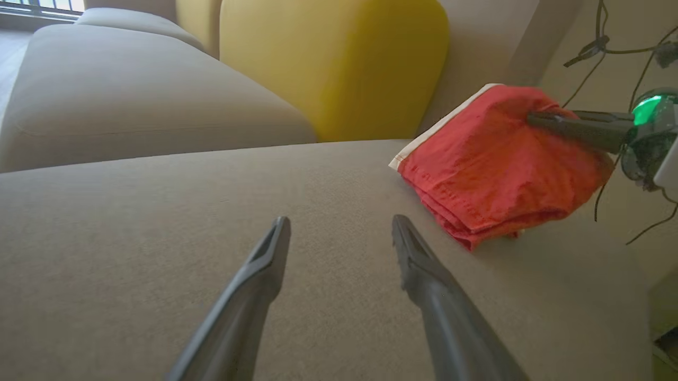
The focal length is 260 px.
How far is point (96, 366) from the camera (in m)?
0.11
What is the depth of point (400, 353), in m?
0.16
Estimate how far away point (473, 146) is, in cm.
28.7
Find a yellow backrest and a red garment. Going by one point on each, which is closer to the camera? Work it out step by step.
Yellow backrest: at (347, 54), depth ≈ 59.3 cm
Red garment: at (502, 176), depth ≈ 27.2 cm
Depths: 27.2 < 59.3
Answer: red garment
